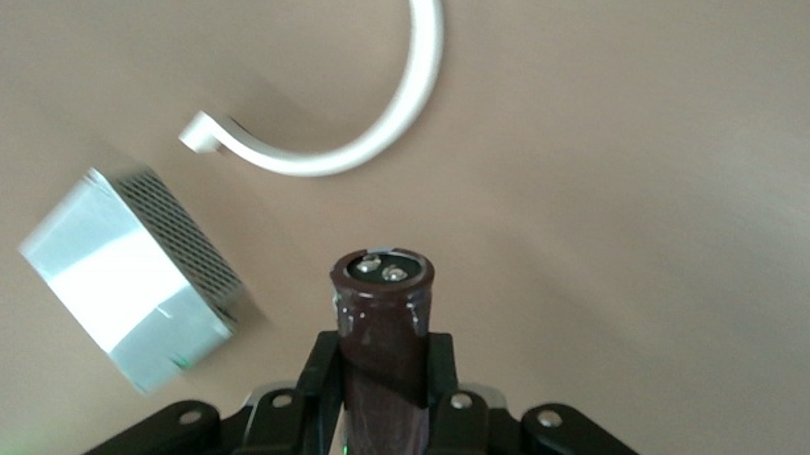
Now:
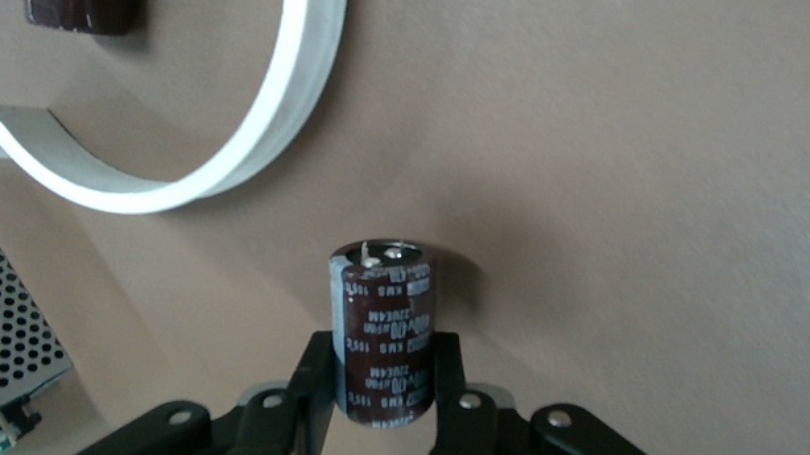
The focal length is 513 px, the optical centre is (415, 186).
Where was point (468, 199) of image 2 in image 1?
[508, 155]
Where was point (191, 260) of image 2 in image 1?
[331, 204]
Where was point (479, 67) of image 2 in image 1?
[513, 84]
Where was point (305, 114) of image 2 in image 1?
[413, 112]
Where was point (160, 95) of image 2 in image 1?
[312, 103]
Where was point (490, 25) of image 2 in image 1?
[519, 62]
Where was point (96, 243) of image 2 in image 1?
[260, 199]
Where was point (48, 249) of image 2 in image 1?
[221, 206]
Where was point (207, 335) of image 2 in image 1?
[341, 251]
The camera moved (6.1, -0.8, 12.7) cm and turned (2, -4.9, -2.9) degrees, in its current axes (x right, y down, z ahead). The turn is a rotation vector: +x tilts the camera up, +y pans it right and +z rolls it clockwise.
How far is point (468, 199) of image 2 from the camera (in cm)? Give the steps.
Match in image 1: (508, 155)
Lens distortion: small
With the camera's turn undone = (508, 155) rotated by (-2, 4.9, 2.9) degrees = (555, 178)
Parallax in x = 555 - 468 = 87 px
Pixels from centre = 555 - 415 = 140 px
Depth = (focal length × move right - pixels from centre × move ahead) / parallax = (513 × 6.1 - 140 × 12.7) / 87 = (3129.3 - 1778) / 87 = 1351.3 / 87 = 15.5 cm
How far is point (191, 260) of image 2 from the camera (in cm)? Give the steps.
Match in image 1: (331, 204)
Lens distortion: small
With the camera's turn undone = (331, 204) rotated by (-2, 4.9, 2.9) degrees = (374, 219)
Parallax in x = 374 - 191 = 183 px
Pixels from centre = 374 - 415 = -41 px
Depth = (focal length × move right - pixels from centre × move ahead) / parallax = (513 × 6.1 - (-41) × 12.7) / 183 = (3129.3 - (-520.7)) / 183 = 3650 / 183 = 19.9 cm
